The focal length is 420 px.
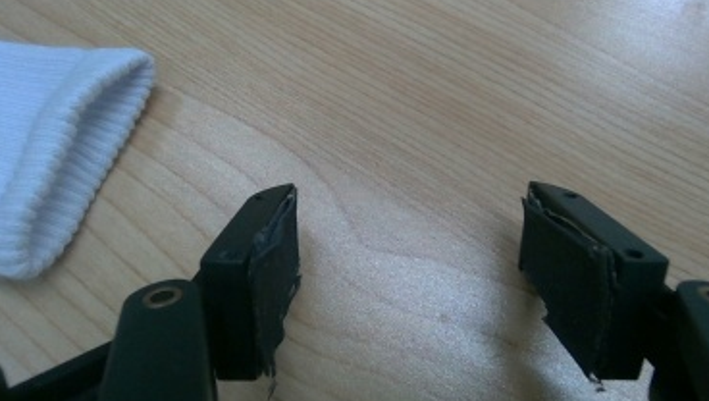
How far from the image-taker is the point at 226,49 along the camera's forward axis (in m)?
0.14

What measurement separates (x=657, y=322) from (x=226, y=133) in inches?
4.53

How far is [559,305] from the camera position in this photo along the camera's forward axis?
0.08m

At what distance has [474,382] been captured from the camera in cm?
9.7

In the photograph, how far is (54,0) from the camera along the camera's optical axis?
157 mm

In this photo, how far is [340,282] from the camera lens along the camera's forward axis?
0.11m

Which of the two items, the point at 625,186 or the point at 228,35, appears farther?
the point at 228,35

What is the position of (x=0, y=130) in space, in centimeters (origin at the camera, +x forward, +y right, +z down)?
(12.6, -10.3, -2.1)

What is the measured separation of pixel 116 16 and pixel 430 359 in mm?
156

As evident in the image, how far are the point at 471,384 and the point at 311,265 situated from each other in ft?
0.16

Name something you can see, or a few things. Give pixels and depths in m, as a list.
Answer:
- ribbed cuff [33,170]: 0.108 m

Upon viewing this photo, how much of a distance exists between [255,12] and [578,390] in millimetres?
151

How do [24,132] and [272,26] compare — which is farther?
[272,26]

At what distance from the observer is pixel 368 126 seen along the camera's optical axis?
0.13 metres

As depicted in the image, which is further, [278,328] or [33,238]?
[33,238]

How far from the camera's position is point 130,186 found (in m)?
0.12

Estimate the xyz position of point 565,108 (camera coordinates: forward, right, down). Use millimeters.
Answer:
(126, 65, -28)

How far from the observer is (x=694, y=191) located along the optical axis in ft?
0.37
